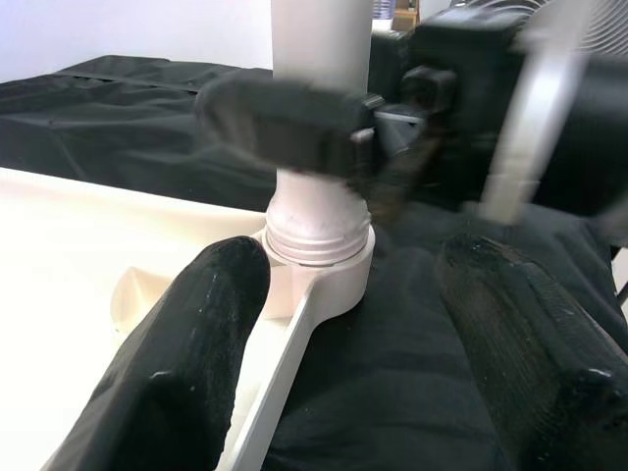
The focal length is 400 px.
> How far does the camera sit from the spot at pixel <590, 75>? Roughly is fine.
4 inches
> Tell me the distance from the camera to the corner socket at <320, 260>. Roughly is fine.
7 inches
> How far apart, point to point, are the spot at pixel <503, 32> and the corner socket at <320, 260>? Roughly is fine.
4 inches
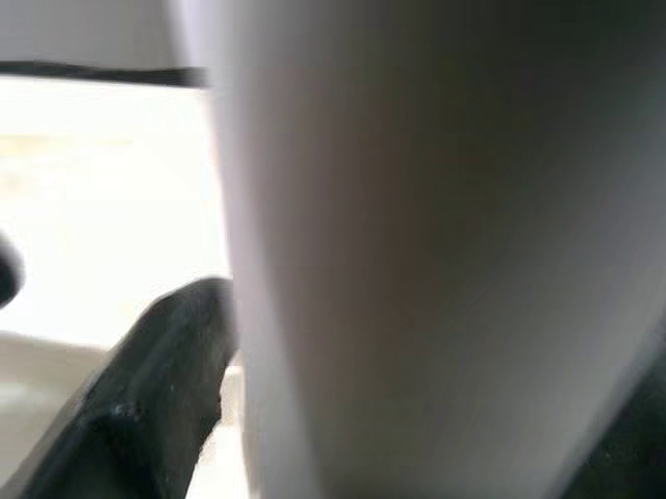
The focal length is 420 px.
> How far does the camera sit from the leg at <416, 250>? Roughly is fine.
3 inches
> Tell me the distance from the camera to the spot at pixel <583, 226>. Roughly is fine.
3 inches
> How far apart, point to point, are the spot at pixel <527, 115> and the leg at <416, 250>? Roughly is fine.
1 inch
